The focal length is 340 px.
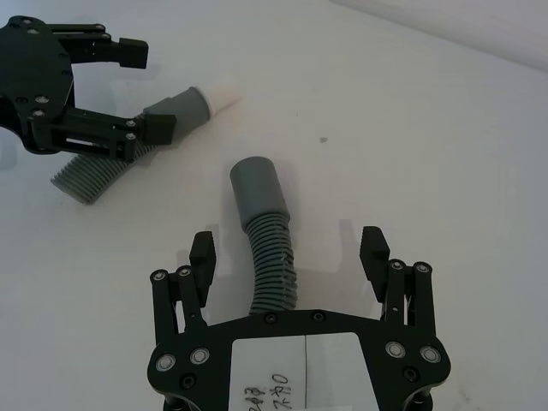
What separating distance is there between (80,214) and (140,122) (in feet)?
0.262

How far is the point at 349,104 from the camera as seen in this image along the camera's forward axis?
10.72 inches

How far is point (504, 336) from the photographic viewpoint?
185mm

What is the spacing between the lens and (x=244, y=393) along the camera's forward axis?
94 mm

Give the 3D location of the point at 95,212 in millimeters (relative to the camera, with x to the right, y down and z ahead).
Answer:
(-115, 5, 219)

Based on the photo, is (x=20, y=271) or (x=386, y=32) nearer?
(x=20, y=271)

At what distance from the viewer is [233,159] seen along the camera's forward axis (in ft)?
0.776

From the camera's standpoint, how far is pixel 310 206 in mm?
224

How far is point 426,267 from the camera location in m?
0.152

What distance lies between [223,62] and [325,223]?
166 mm

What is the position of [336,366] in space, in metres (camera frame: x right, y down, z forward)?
(0.019, 0.048, 0.100)

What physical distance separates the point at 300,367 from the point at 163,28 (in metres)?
0.306

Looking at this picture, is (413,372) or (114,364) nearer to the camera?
(413,372)

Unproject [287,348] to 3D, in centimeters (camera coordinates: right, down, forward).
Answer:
(0.5, 4.5, 10.6)

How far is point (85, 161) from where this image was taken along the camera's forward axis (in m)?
0.206

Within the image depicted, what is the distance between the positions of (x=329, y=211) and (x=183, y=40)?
0.201 m

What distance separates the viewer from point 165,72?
0.908 feet

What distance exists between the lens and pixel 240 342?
0.356ft

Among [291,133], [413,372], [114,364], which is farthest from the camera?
[291,133]

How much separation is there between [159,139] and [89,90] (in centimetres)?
11.0

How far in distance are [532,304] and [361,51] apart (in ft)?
0.779

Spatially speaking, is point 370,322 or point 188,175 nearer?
point 370,322

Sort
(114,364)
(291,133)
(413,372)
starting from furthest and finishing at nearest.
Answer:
1. (291,133)
2. (114,364)
3. (413,372)
